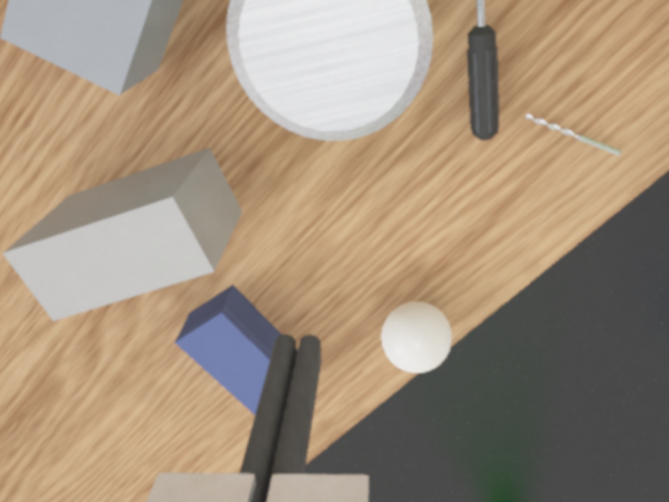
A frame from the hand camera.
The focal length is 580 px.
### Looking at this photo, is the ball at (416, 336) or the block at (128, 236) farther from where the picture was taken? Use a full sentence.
Ranking the ball at (416, 336) and the block at (128, 236) by depth, the farther comes out as the ball.

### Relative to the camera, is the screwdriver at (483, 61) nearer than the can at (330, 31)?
no

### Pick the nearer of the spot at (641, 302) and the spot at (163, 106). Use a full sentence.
Checking the spot at (641, 302) against the spot at (163, 106), the one with less depth is the spot at (163, 106).

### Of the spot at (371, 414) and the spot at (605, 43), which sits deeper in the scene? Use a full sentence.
Out of the spot at (371, 414) and the spot at (605, 43), the one further from the camera is the spot at (371, 414).

